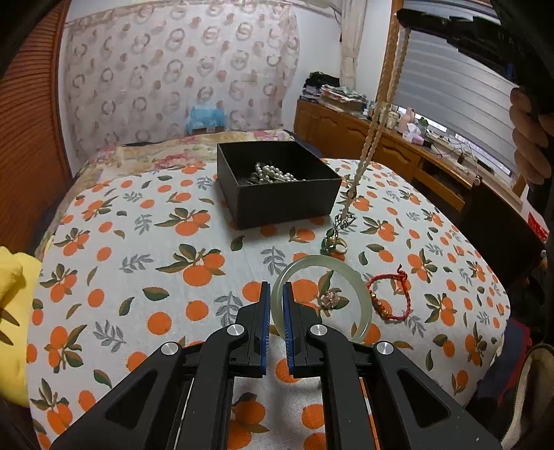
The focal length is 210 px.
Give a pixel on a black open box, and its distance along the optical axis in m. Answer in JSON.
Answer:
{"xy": [277, 183], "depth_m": 0.209}

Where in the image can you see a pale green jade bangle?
[360,297]

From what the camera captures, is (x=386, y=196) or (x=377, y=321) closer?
(x=377, y=321)

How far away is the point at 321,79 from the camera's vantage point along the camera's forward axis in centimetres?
169.2

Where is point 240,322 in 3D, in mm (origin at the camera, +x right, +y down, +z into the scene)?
(-16, 38, 88)

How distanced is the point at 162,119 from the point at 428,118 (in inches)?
92.94

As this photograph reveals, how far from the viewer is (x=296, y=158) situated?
32.3 centimetres

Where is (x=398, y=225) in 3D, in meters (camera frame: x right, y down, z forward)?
(0.188, -0.016, 0.292)

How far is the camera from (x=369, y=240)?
25.5cm

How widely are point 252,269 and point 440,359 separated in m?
0.22

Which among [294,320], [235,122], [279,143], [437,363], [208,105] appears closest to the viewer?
[294,320]

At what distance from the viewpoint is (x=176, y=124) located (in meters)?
1.67

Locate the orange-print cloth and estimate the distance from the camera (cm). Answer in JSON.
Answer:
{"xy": [139, 249], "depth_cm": 19.3}

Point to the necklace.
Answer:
[377,110]

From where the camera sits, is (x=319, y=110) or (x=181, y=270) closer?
(x=181, y=270)

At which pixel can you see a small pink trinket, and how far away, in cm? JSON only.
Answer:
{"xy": [327, 300], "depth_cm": 18.4}

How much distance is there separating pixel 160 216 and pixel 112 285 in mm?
107

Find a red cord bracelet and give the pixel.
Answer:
(391, 297)

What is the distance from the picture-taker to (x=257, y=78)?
65.46 inches

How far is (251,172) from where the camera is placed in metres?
0.32

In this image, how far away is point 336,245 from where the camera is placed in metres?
0.24

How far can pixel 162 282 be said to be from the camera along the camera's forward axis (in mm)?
171

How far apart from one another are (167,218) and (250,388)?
0.672ft
